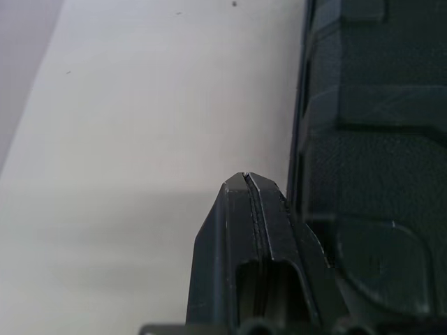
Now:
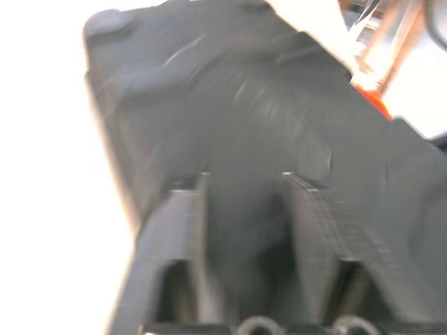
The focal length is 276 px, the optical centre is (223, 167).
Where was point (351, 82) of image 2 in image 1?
out of view
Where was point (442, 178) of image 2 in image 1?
out of view
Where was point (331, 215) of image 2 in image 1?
moved
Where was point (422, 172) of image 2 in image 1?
out of view
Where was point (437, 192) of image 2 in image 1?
out of view
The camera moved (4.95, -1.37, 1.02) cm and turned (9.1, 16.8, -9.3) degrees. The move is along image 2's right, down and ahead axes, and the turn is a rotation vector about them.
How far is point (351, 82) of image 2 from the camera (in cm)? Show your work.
In image 1: out of view, so can't triangulate
Depth ≈ 18.2 cm
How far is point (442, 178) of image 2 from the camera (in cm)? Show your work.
In image 1: out of view, so can't triangulate
Depth ≈ 15.0 cm
